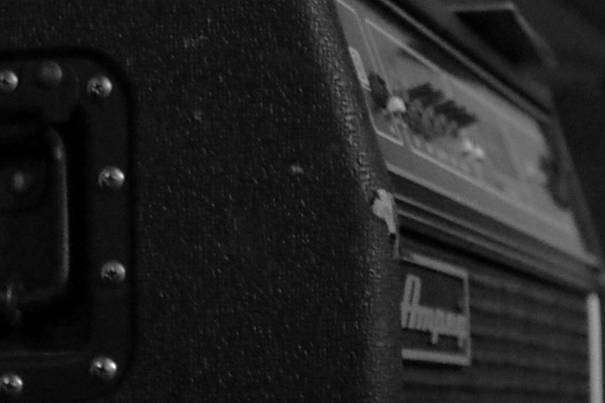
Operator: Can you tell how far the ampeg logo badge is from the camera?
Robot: approx. 39 inches
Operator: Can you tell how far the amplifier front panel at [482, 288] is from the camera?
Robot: approx. 42 inches
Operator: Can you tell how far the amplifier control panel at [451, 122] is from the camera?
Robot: approx. 43 inches
